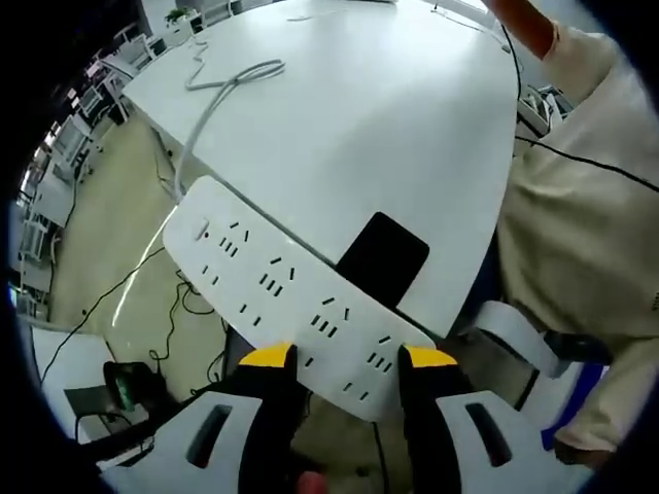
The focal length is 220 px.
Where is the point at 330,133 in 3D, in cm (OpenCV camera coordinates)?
(-1.3, -10.5, 17.9)

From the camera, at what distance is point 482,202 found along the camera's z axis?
6.64 inches

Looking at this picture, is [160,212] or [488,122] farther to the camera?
[160,212]

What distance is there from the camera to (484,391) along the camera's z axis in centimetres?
5.3

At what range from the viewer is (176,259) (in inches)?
5.21

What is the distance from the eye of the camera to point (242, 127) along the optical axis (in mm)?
181

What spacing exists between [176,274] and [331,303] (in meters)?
1.104

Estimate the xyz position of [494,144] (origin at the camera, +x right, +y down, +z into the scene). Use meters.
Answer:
(0.184, -0.125, 0.195)

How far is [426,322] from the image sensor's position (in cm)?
13.9

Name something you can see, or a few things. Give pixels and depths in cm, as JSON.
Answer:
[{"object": "white table", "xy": [372, 113], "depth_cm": 19.1}, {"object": "white power strip", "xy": [278, 282], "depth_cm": 12.9}, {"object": "flat black bracket", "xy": [383, 257], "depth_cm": 14.8}]

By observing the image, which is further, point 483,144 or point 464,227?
point 483,144

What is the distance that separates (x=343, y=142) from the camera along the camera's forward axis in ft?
0.580

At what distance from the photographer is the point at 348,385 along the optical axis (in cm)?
11.5

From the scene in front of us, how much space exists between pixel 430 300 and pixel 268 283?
11.2 centimetres

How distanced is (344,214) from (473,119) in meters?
0.220

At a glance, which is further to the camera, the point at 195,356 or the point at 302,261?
the point at 195,356

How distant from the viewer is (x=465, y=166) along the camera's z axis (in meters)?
0.179
